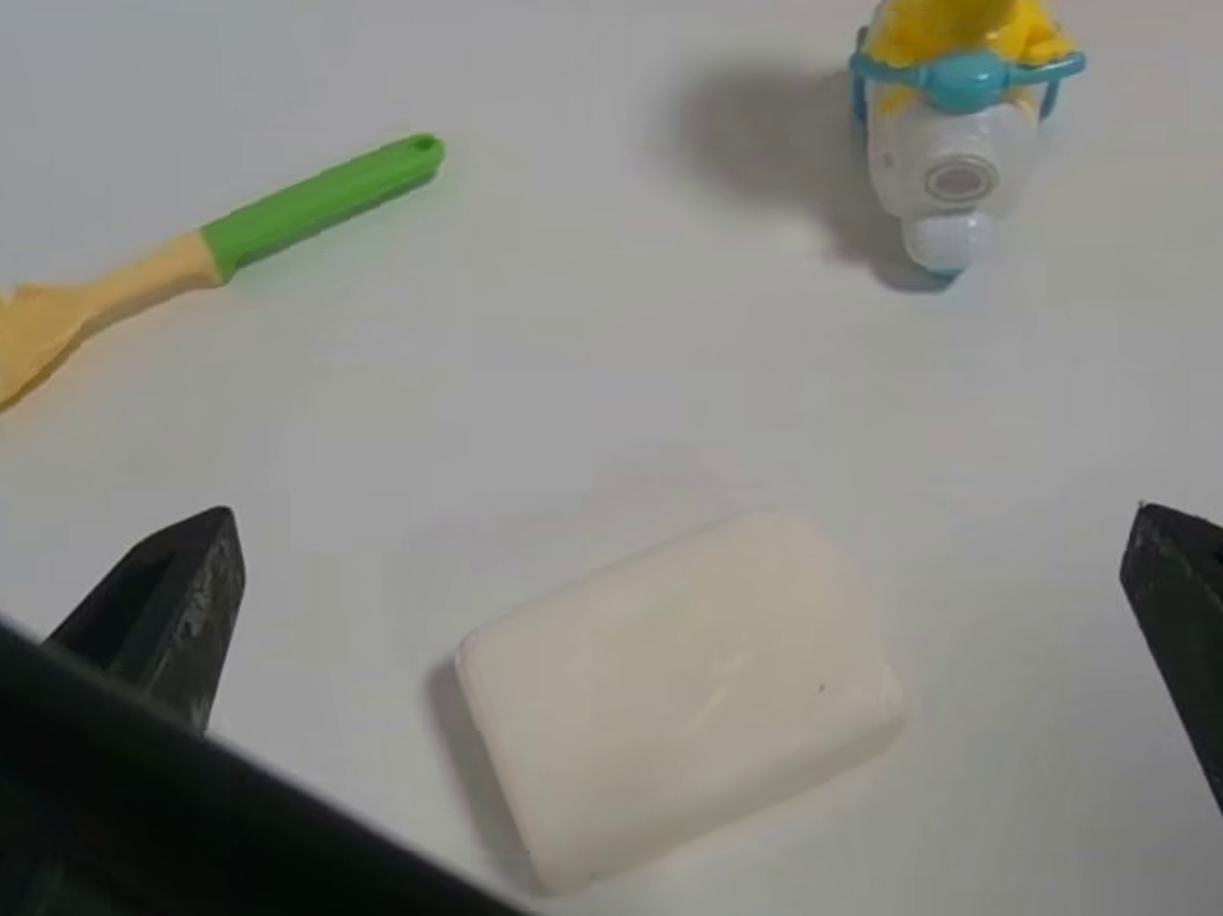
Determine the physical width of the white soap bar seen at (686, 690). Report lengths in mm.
60 millimeters
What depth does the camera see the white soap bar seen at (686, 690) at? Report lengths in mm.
253 millimeters
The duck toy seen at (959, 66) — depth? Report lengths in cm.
28.5 centimeters
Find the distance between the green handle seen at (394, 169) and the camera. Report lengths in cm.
35.8 centimeters
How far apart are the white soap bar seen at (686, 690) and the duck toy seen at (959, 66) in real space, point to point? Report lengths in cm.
16.3 centimeters
